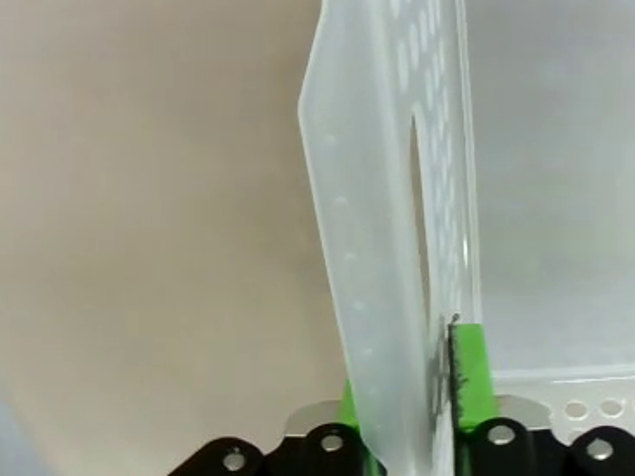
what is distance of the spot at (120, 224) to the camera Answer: Approx. 20.5 centimetres.
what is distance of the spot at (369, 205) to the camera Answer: Approx. 9.8 centimetres.
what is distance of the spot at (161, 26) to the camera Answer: Approx. 16.4 centimetres.
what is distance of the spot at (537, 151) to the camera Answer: Approx. 15.9 centimetres.
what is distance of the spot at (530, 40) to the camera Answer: Approx. 14.4 centimetres.
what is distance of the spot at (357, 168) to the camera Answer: Approx. 9.5 centimetres.
